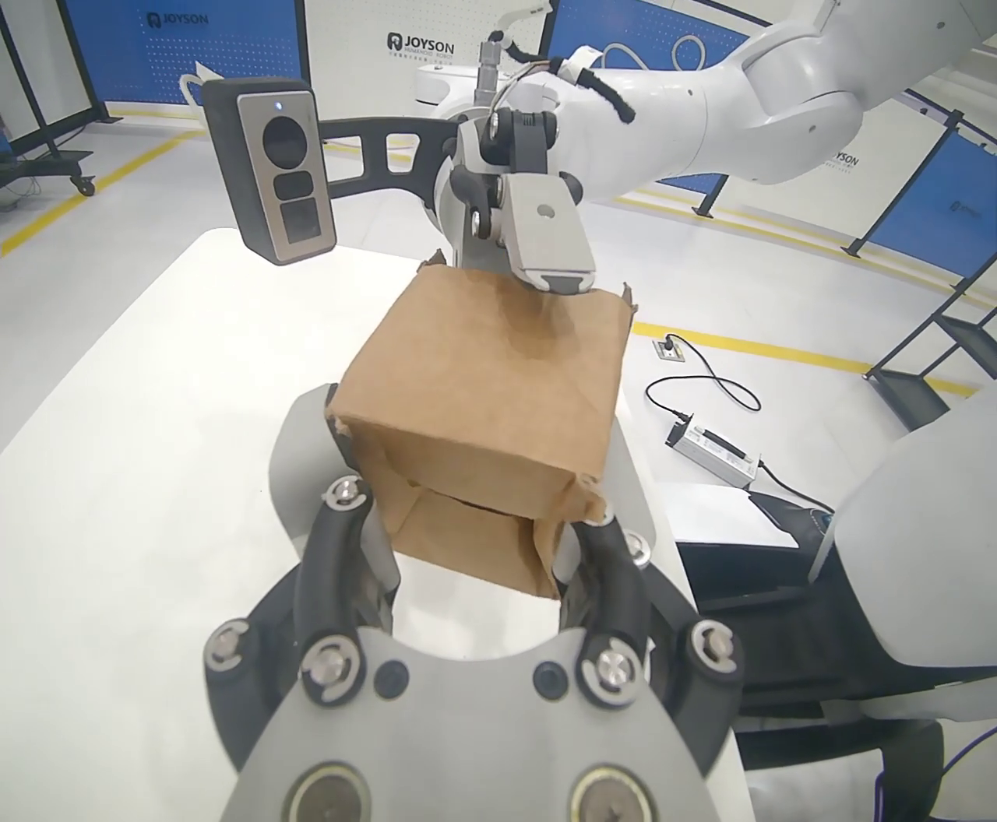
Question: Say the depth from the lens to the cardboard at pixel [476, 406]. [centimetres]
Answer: 10.2 cm or so.

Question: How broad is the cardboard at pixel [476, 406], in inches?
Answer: I'd say 2.9 in.

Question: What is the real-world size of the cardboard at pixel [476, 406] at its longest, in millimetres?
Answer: Best guess, 109 mm.

